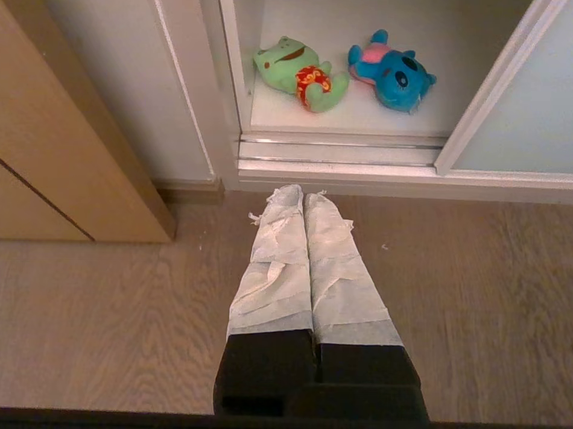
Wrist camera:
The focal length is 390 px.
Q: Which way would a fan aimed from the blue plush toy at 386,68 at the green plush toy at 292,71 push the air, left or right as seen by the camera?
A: left
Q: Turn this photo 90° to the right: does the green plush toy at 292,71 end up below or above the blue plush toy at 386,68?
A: above
